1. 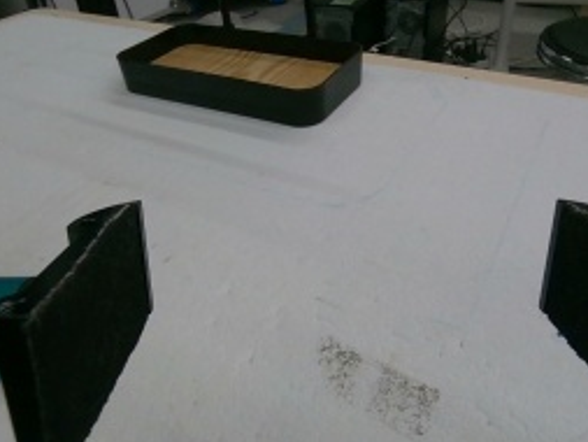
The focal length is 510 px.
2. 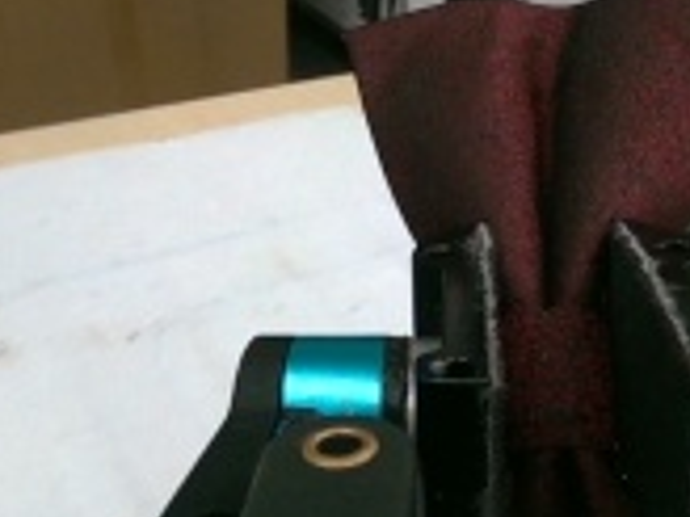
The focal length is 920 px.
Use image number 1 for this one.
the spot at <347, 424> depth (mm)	188
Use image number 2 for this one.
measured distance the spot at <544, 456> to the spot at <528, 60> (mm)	54
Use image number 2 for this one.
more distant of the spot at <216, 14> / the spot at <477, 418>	spot at <216, 14>
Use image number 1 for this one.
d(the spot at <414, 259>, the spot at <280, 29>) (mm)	2574
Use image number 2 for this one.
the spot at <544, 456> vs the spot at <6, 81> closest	spot at <544, 456>
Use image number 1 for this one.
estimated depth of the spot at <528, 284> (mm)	234
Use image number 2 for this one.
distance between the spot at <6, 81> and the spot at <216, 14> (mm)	434
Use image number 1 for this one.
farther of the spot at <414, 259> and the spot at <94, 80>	spot at <94, 80>
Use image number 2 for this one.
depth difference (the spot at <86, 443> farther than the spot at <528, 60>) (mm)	238
